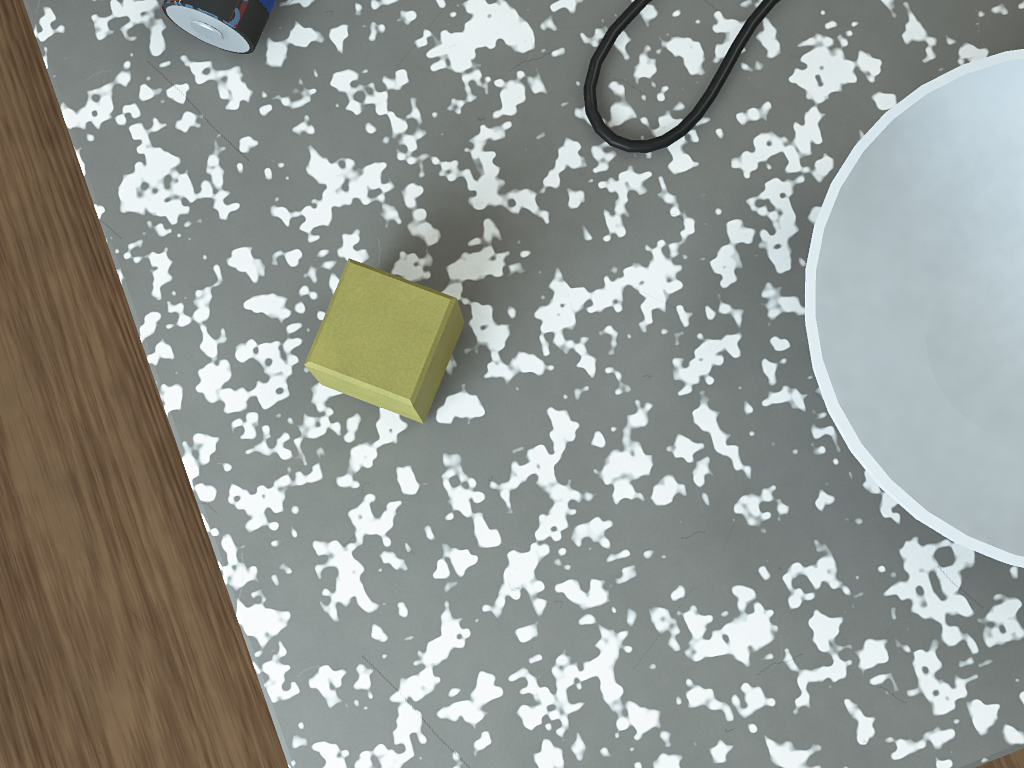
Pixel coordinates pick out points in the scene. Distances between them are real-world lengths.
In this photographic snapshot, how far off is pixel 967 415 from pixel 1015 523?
0.137ft

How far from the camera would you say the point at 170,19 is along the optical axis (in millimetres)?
524

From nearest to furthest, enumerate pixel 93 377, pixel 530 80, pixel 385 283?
pixel 385 283 → pixel 530 80 → pixel 93 377

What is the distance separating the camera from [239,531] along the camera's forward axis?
0.503m

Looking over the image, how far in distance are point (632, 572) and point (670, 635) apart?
0.023 metres

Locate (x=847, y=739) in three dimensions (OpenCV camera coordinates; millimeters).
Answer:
(104, 110, 482)

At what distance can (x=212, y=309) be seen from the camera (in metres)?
0.517

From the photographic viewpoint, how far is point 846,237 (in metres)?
0.479

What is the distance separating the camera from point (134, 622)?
135.5cm

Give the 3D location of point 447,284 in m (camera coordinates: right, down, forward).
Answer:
(-0.021, -0.033, 0.515)

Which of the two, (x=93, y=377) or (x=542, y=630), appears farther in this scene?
(x=93, y=377)

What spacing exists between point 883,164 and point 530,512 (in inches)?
6.09

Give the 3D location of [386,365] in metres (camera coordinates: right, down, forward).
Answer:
(-0.038, -0.006, 0.474)

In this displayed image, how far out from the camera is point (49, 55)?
1.762 feet

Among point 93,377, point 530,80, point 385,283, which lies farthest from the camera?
point 93,377

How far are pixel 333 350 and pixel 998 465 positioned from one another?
0.212m

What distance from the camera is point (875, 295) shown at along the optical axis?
19.49 inches

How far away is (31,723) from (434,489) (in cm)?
96.2

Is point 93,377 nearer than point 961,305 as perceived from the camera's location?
No

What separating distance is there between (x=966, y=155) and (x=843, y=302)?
2.46 inches

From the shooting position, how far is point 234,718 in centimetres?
133.6

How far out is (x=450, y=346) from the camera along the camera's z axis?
50.1 centimetres

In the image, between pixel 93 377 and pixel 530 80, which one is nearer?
pixel 530 80
